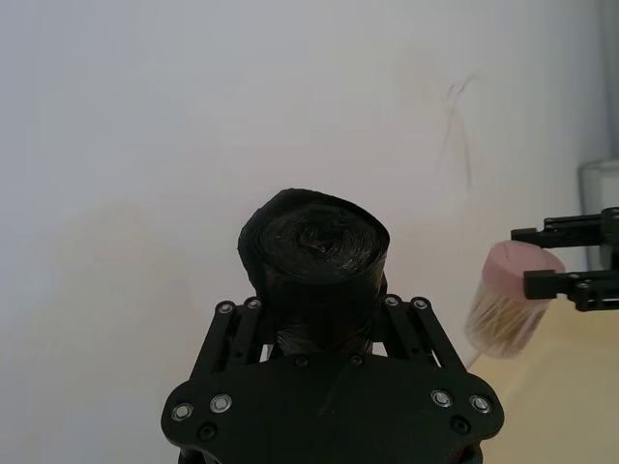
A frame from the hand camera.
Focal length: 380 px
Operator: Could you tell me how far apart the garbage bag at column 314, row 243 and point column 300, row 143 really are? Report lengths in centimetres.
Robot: Roughly 21.6cm in a straight line.
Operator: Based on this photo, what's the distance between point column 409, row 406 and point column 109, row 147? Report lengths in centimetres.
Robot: 23.1cm or so.
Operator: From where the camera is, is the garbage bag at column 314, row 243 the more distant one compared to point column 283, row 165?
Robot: Nope.
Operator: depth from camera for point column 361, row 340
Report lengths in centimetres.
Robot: Approximately 14.6cm.
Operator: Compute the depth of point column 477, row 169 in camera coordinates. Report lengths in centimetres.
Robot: It's roughly 54.7cm from the lens.
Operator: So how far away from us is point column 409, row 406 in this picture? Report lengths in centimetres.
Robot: 10.0cm.
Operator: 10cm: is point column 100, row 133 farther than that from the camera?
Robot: Yep.
